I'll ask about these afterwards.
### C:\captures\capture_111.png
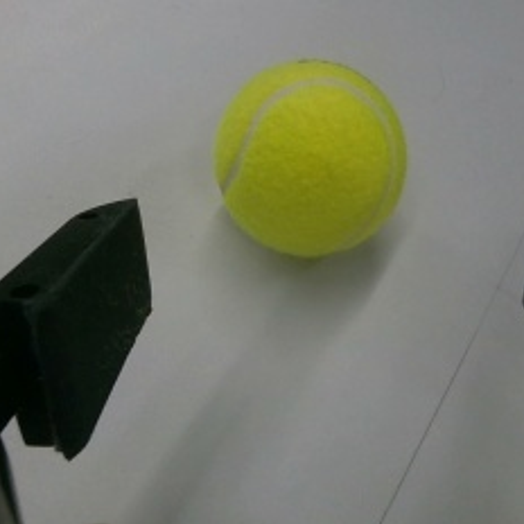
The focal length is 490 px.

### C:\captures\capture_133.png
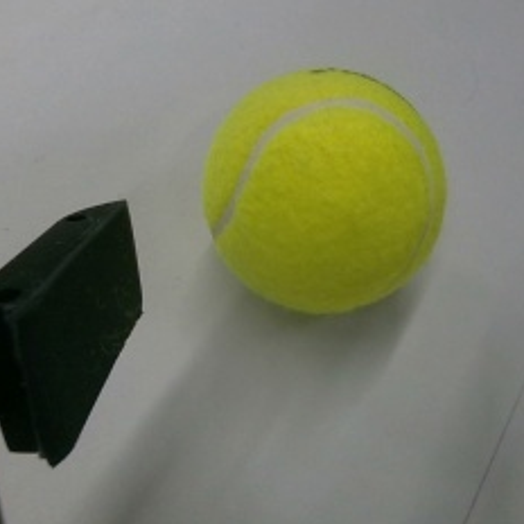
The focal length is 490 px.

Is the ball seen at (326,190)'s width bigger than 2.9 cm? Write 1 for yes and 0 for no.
1
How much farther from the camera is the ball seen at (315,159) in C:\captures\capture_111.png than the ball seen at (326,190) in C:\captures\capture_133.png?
3.4 cm
